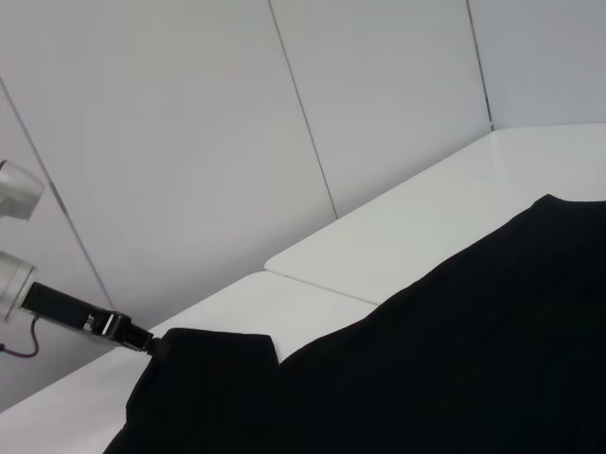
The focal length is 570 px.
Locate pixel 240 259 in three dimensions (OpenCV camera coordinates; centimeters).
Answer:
(-10.8, 4.9, 90.8)

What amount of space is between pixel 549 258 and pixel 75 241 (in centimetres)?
59.3

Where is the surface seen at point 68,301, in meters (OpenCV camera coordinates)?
(-0.235, 0.071, 0.565)

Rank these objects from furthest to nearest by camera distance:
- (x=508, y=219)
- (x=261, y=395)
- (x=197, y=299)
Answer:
(x=197, y=299)
(x=508, y=219)
(x=261, y=395)

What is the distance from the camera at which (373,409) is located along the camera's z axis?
0.474 meters

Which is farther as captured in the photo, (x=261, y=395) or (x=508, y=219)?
(x=508, y=219)

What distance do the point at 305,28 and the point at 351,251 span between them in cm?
36.2

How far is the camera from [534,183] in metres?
0.827

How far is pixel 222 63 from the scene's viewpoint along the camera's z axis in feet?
2.765

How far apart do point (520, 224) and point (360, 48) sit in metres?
0.424

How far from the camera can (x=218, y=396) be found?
22.27 inches

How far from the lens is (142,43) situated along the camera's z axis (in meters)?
0.781

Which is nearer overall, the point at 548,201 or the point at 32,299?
the point at 32,299

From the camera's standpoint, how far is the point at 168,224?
0.839m

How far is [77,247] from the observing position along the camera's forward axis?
78.1 cm

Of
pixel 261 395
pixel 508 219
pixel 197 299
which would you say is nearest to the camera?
pixel 261 395

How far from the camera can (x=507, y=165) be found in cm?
93.7

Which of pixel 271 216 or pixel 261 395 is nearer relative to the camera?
pixel 261 395

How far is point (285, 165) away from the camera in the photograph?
924mm

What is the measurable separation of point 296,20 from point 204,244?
1.229ft

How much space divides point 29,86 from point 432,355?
0.581m

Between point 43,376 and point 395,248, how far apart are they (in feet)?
1.658

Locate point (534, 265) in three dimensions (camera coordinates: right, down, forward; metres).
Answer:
(0.237, 0.039, 0.608)
